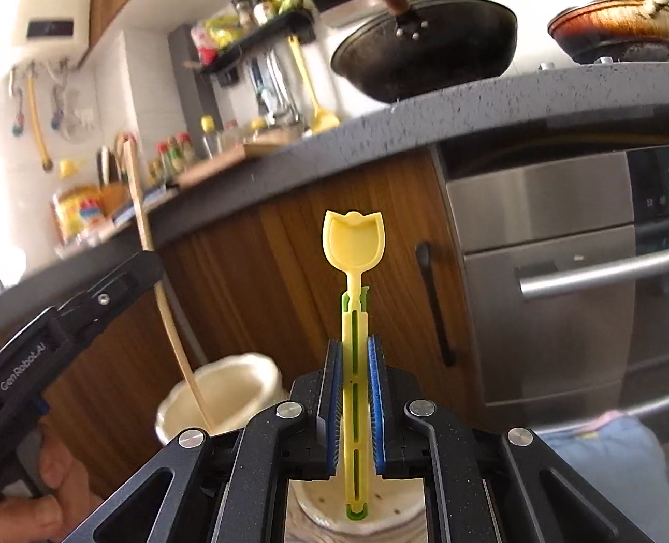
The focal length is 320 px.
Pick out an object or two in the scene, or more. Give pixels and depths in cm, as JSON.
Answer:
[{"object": "worktop", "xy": [512, 98], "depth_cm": 21.0}, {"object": "yellow spoon", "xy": [354, 248], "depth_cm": 12.5}, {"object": "oven", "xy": [615, 264], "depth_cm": 20.9}]

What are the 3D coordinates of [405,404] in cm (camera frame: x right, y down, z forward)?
(2.0, 3.8, 8.3)

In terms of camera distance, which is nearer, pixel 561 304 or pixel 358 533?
pixel 358 533

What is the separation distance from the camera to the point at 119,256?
419 millimetres

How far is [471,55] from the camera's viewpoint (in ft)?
1.226

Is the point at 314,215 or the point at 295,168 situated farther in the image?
the point at 314,215

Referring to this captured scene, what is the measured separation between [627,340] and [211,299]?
1.949 ft

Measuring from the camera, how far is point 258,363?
0.183 m

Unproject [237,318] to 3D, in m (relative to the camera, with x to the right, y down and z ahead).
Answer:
(-0.150, 0.073, 0.476)

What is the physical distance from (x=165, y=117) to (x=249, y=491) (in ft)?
3.750

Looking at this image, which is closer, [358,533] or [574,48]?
[358,533]

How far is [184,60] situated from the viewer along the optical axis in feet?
2.843

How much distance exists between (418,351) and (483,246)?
0.153m

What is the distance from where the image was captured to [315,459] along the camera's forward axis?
6.6 centimetres

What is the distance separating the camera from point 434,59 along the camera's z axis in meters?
0.380

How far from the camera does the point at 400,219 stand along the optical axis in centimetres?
32.1

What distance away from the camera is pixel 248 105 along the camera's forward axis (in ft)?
3.039

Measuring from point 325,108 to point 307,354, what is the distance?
0.723 metres
